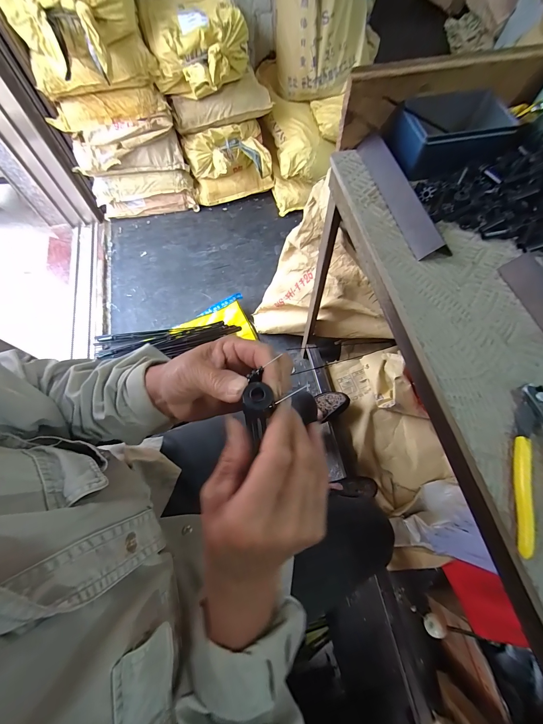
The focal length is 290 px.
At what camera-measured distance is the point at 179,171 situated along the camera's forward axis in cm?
140.1

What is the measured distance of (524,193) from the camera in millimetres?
406

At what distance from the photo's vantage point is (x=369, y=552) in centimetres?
45.6

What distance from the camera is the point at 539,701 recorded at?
0.699 meters

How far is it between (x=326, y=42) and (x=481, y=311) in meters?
1.562

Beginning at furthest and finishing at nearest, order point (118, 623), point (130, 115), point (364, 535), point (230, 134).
1. point (230, 134)
2. point (130, 115)
3. point (364, 535)
4. point (118, 623)

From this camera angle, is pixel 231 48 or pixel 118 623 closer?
pixel 118 623

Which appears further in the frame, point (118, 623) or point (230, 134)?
point (230, 134)

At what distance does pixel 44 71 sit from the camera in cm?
105.0

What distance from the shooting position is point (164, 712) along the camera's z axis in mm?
187

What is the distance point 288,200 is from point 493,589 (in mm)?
1631

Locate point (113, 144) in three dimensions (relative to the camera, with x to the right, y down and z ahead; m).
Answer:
(-0.680, -0.934, 1.239)

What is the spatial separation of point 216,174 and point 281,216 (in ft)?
1.258

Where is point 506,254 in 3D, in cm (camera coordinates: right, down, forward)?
(32.2, -14.8, 39.5)

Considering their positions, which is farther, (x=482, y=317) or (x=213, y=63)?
(x=213, y=63)

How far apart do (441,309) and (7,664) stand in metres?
0.446

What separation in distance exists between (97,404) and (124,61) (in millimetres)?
1479

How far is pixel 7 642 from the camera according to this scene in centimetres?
12.6

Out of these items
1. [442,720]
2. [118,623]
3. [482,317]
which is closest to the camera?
[118,623]

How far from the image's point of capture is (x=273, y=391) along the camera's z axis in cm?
18.1

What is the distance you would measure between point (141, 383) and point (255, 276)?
1.240m

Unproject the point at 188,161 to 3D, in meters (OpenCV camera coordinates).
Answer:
(-0.399, -0.969, 1.391)

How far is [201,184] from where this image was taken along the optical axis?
150.2 centimetres
